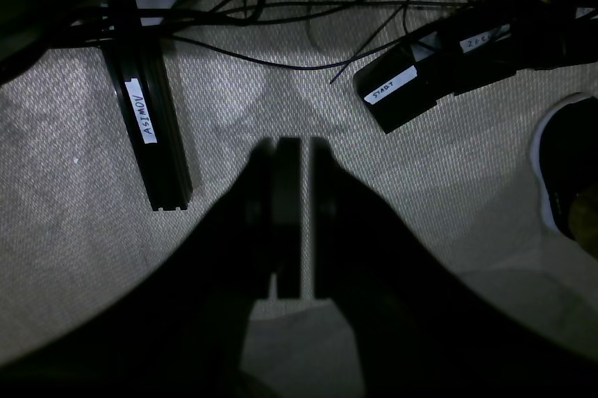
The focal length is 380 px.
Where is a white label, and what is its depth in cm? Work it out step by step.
Pixel: (133, 85)
Edge pixels: (131, 79), (151, 143)
Apparent size = sqrt((151 - 131)^2 + (143 - 79)^2) = 67 px
Actual size ≈ 9.0 cm
Distance = focal length * actual size / apparent size = 380 * 9.0 / 67 = 51.0 cm
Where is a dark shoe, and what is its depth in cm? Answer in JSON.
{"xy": [574, 158], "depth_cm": 61.0}
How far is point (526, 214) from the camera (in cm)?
74.1
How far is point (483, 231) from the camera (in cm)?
75.7
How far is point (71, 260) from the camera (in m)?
0.67
